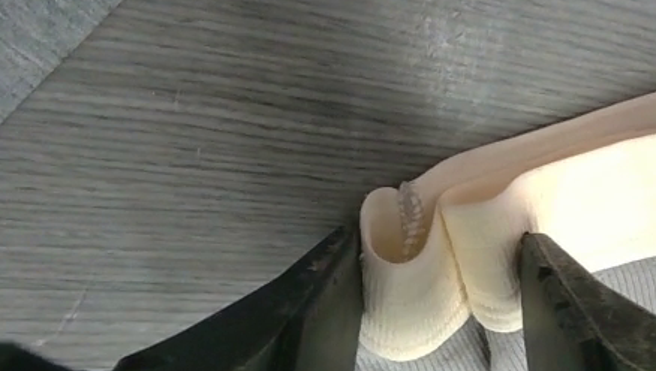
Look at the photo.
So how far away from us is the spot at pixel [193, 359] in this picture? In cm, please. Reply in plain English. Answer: It's about 7.8cm away.
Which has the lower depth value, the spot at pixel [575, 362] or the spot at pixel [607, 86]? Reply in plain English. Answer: Looks like the spot at pixel [575, 362].
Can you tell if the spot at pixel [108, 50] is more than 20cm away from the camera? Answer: No.
